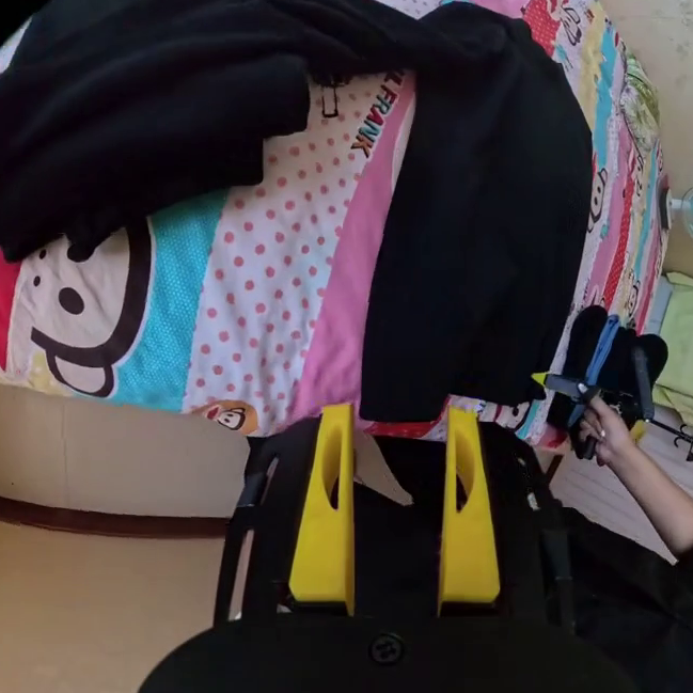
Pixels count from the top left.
Comparing how far pixel (328, 301) and pixel (214, 238) are from the camera, the nearer is pixel (214, 238).
Between pixel (424, 156) and pixel (214, 238), the distance is 247 mm.
From the camera's viewpoint, the closer of pixel (424, 156) and pixel (534, 376) is pixel (424, 156).
Pixel (605, 267) appears at a camera distance of 649 mm.
Pixel (632, 222) and pixel (352, 285) sit about 1109 mm from each other.
Pixel (352, 285) has a depth from the camera of 327 mm.
As far as I can tell, pixel (632, 222) is 711 mm from the camera.
The straight-line distance between pixel (534, 376) and pixel (605, 267) is 501 mm.
